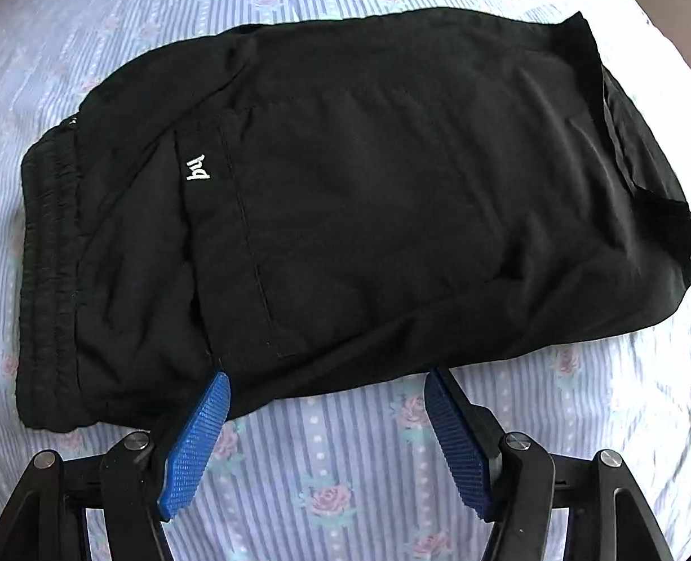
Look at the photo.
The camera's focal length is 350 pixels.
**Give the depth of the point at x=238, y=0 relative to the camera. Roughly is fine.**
20 centimeters

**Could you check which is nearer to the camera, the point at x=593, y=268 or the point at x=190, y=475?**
the point at x=190, y=475

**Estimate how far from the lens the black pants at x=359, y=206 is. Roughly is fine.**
17 centimeters

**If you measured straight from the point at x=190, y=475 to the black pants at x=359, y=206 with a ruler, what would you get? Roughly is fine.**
14 centimeters

